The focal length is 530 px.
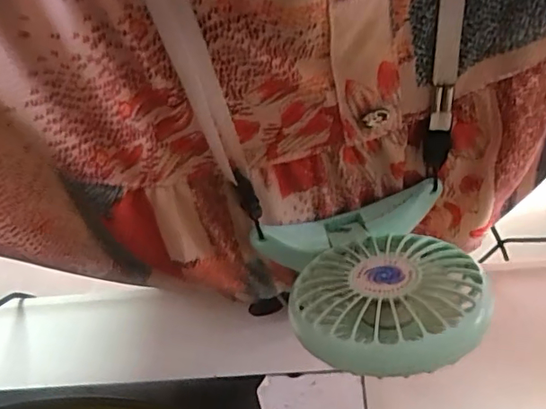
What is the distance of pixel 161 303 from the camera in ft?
1.566

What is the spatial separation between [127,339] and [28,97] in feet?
1.118

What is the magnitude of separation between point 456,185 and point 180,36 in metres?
0.156

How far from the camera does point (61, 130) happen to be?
0.183 metres

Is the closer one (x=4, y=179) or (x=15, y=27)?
(x=15, y=27)

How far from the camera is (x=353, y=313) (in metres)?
0.230

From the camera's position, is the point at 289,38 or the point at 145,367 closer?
the point at 289,38

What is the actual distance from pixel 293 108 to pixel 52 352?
37.3cm

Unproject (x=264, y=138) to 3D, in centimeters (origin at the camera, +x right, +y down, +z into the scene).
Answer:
(-0.3, -2.7, 21.9)

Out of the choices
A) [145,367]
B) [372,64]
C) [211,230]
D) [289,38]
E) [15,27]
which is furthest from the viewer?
[145,367]

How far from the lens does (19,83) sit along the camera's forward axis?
0.550 ft

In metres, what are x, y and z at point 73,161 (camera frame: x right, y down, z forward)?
(-0.072, -0.015, 0.191)

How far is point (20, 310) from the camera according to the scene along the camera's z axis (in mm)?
489

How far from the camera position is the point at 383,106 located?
0.218 m

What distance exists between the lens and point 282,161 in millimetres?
231

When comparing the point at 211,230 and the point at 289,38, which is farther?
the point at 211,230

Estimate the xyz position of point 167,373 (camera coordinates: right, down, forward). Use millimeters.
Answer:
(-87, 139, 438)

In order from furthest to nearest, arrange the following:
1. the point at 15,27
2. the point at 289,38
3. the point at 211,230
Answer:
1. the point at 211,230
2. the point at 289,38
3. the point at 15,27

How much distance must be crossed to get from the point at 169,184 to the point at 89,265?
0.080m

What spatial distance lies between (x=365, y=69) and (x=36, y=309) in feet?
1.353

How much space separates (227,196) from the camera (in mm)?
234

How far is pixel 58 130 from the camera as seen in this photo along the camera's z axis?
0.599ft

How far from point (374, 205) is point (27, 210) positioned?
6.36 inches
